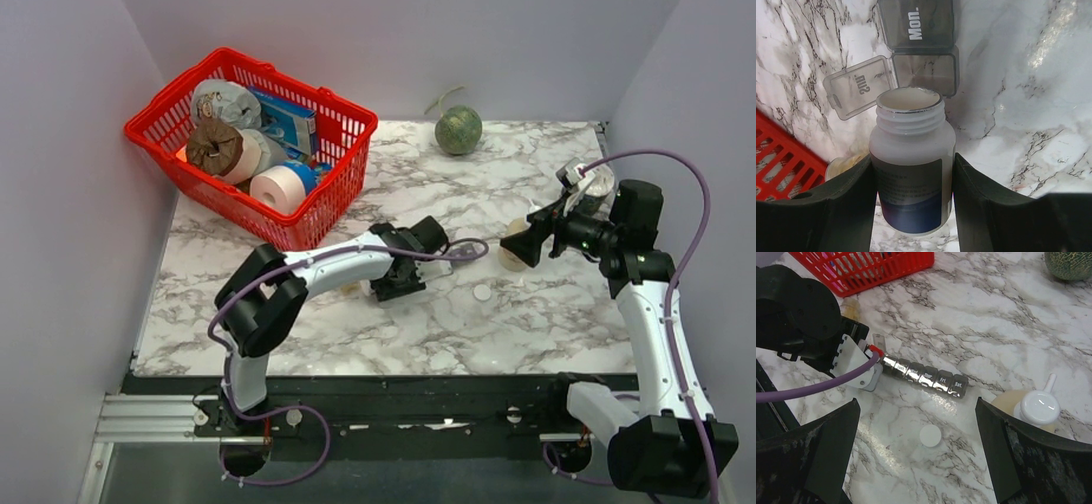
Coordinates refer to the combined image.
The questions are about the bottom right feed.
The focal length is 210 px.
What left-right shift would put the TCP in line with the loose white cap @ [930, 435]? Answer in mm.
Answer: 15 mm to the right
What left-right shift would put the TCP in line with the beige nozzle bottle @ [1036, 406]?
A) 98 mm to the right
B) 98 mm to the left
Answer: A
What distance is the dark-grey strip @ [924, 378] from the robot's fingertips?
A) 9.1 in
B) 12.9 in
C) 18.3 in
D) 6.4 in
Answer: A
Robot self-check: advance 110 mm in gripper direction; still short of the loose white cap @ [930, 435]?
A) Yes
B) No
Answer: B
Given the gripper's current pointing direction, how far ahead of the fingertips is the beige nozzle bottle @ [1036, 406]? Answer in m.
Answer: 0.009 m
